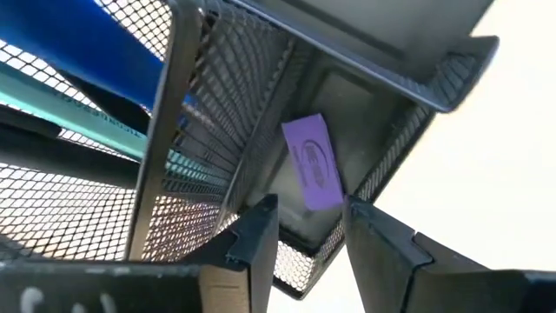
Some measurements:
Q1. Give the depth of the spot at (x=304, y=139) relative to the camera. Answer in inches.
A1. 5.8 in, roughly.

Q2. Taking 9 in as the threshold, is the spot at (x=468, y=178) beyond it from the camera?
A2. No.

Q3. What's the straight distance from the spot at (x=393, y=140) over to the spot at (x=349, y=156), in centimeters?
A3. Around 2.3 cm.

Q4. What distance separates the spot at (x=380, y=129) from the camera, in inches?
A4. I'd estimate 5.4 in.

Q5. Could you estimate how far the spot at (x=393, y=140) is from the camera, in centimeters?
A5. Looks like 13.6 cm.

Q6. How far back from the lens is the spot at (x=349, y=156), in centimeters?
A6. It's about 14.6 cm away.

